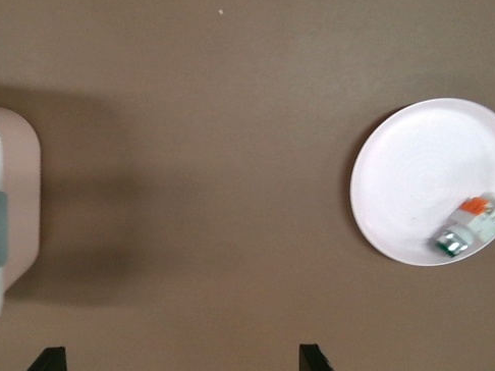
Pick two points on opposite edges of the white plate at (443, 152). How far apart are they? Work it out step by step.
True size ≈ 18.7 cm
Edge pixels: (379, 249), (493, 112)
Size in the image = √((493 − 379)² + (249 − 112)²) = 178 px
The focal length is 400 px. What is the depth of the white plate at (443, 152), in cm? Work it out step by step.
Distance = focal length × true size ÷ size in the image = 400 × 18.7 ÷ 178 = 42.0 cm
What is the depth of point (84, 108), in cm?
44.6
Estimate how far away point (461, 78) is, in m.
0.424
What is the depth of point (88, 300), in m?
0.491
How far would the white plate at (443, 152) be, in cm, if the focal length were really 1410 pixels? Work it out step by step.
Distance = focal length × true size ÷ size in the image = 1410 × 18.7 ÷ 178 = 148.1 cm
